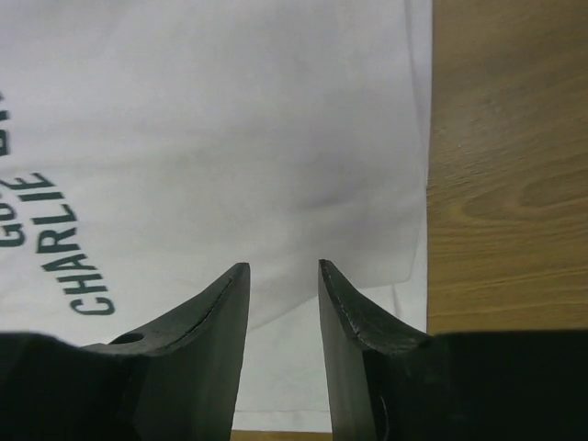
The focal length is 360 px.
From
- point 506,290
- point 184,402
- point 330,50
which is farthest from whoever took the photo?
point 506,290

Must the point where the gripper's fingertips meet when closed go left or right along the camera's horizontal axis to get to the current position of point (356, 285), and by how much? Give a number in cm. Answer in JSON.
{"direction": "right", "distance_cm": 3.8}

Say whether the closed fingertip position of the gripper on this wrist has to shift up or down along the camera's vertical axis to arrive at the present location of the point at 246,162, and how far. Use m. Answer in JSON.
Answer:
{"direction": "up", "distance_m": 0.048}

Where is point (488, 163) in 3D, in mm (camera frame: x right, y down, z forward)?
(82, -25, 154)

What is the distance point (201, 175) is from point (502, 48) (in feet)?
0.445

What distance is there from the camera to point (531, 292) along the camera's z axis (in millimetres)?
182

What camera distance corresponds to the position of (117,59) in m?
0.152

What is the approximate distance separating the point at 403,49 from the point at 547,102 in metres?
0.060

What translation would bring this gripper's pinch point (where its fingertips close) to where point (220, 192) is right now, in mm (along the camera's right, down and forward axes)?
(-32, -34, 30)

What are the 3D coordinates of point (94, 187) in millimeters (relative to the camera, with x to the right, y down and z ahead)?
(-104, -18, 185)

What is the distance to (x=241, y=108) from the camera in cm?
15.6

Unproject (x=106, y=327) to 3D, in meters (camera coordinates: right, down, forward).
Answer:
(-0.126, 0.070, 0.240)

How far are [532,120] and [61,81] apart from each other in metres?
0.200

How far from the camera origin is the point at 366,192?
169 millimetres

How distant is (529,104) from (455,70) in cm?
3.3

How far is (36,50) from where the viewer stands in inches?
6.09

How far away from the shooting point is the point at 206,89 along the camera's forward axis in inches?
6.07

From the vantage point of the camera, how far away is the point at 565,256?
0.557 ft

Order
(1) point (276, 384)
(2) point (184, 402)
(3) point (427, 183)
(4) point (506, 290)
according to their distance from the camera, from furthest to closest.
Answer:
(1) point (276, 384) → (4) point (506, 290) → (3) point (427, 183) → (2) point (184, 402)

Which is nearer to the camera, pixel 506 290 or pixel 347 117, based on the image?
pixel 347 117

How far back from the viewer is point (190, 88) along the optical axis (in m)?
0.155

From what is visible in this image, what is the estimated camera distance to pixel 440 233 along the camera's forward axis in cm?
17.4

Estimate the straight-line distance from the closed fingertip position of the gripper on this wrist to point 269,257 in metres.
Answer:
0.045

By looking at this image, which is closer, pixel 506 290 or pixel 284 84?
pixel 284 84

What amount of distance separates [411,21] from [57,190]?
0.611 feet

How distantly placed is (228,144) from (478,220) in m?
0.120

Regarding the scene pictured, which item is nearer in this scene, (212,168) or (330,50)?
(330,50)
